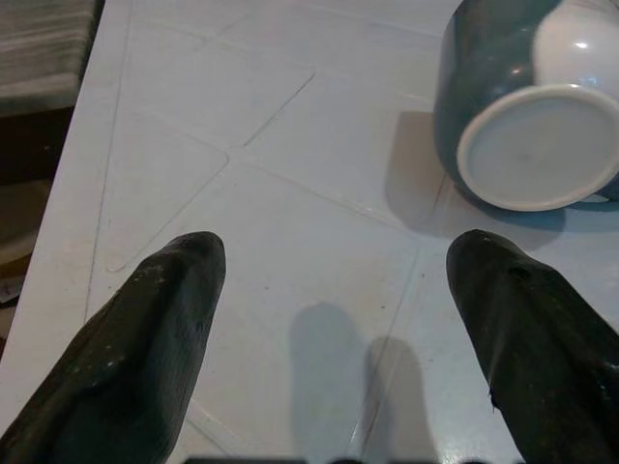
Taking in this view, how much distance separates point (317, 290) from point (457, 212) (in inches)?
2.90

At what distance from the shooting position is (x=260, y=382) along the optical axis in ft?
0.433

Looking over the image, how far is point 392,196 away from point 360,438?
0.105 meters

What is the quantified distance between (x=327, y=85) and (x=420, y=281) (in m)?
0.151

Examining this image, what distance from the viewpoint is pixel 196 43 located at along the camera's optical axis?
0.293 meters

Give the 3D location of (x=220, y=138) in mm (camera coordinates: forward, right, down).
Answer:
(218, -51, -51)

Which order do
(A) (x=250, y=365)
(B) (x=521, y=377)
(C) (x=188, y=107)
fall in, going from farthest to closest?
(C) (x=188, y=107), (A) (x=250, y=365), (B) (x=521, y=377)

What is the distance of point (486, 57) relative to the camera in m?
0.132

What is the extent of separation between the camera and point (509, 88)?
12.5 centimetres

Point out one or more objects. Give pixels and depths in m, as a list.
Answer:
- mug (528, 106): 0.121 m

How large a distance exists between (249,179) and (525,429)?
0.157m

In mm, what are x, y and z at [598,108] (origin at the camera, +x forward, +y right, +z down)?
(116, 85, -36)

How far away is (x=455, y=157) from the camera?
0.478 ft

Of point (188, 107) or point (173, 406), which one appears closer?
point (173, 406)

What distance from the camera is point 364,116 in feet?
0.743

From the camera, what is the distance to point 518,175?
139mm

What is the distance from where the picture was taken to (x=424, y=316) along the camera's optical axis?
0.474 ft

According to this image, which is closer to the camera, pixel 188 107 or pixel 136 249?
pixel 136 249
